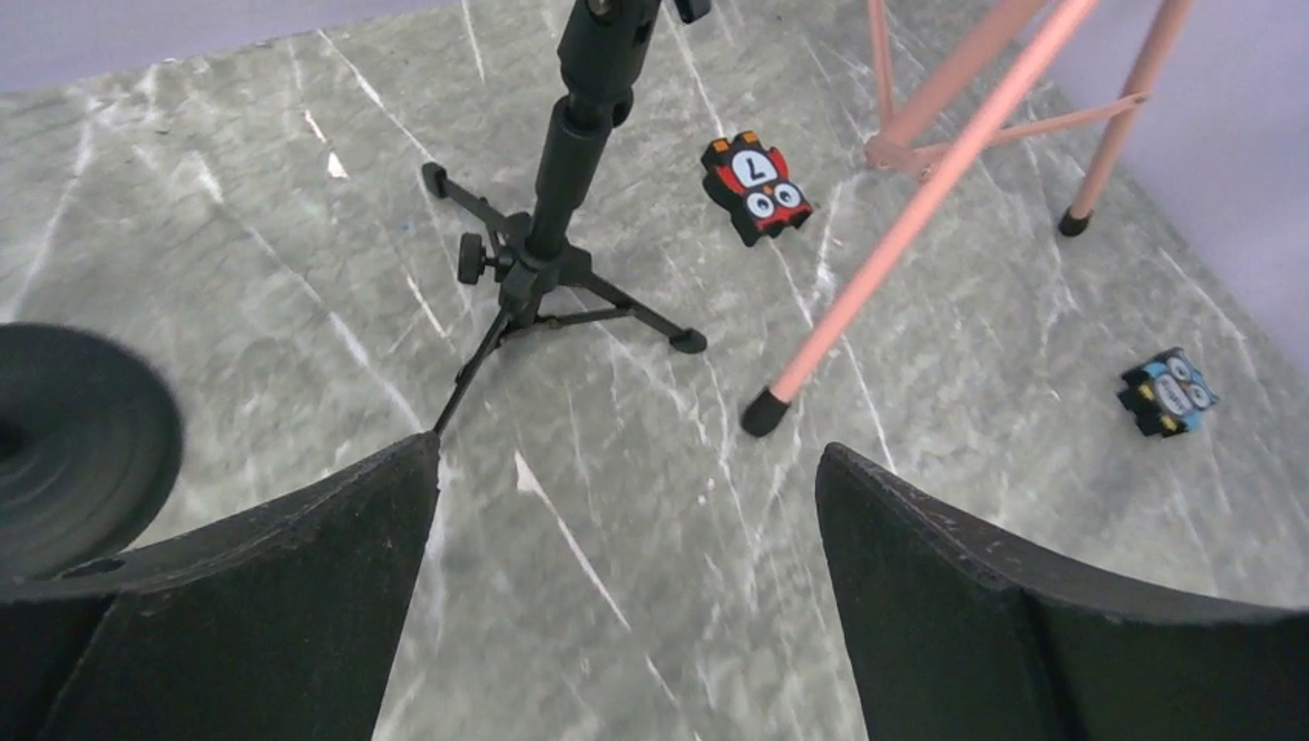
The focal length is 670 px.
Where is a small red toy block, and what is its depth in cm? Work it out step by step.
Location: (758, 187)
Opposite edges: (724, 138), (778, 234)
Size in pixels = √((778 - 724)² + (234 - 138)²) = 110 px
True size ≈ 7.0 cm
Distance = focal length × true size / size in pixels = 670 × 7.0 / 110 = 42.6 cm
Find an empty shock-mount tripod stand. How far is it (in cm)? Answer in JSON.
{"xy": [544, 255], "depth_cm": 26.8}
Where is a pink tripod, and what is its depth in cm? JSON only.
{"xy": [926, 199], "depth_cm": 30.2}
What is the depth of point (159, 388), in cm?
28.1
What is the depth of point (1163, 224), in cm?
57.9
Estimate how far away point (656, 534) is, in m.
0.335
